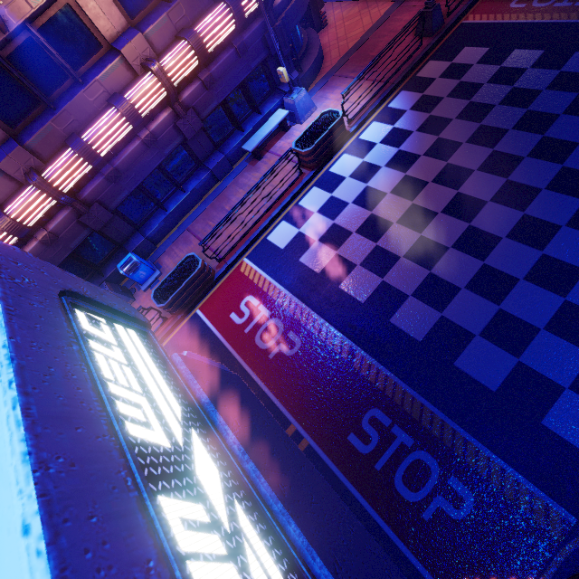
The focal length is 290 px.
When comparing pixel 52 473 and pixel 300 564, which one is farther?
pixel 300 564

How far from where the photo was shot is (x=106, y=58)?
905cm

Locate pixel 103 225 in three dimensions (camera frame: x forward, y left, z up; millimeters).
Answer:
(11547, 7415, 2544)

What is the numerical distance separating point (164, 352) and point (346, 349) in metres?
6.81

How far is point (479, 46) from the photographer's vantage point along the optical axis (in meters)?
11.2

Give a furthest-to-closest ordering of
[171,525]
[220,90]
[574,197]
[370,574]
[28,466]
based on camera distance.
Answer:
1. [220,90]
2. [574,197]
3. [370,574]
4. [171,525]
5. [28,466]

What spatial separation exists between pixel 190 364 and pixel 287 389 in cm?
680

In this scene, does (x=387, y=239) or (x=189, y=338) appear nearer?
(x=387, y=239)

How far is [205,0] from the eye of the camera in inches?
381

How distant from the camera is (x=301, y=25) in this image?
1521cm

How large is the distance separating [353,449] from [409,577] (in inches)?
92.5

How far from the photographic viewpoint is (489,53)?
10.8 meters

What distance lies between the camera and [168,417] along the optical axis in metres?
1.25

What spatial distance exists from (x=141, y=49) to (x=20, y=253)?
1126 cm

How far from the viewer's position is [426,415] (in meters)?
6.67

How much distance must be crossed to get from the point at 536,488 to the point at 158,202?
48.0 feet

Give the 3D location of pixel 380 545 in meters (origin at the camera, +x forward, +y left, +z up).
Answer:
(6.00, -1.88, -5.29)

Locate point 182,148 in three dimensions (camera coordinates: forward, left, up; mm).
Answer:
(12297, 4554, 5976)

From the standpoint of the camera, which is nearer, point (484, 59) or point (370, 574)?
point (370, 574)

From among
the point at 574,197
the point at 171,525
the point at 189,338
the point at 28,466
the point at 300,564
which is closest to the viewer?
the point at 28,466

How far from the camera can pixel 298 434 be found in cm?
753

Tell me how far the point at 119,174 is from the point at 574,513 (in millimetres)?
14970

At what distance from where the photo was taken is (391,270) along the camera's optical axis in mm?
8539
